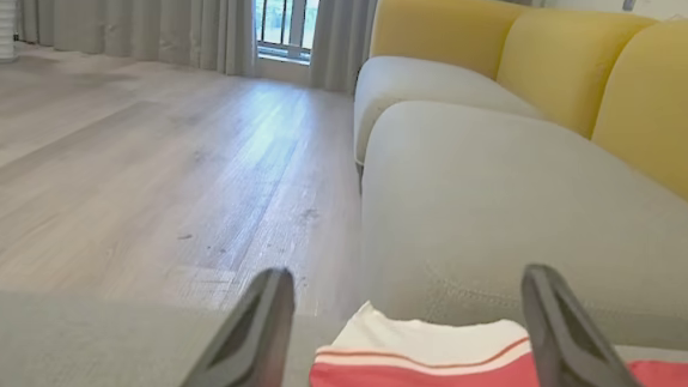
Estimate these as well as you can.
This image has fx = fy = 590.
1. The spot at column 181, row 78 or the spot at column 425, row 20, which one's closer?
the spot at column 425, row 20
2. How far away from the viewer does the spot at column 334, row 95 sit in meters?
about 3.43 m
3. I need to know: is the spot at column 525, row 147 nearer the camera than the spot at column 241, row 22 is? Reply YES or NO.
YES
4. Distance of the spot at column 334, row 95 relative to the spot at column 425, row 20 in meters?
about 0.86 m
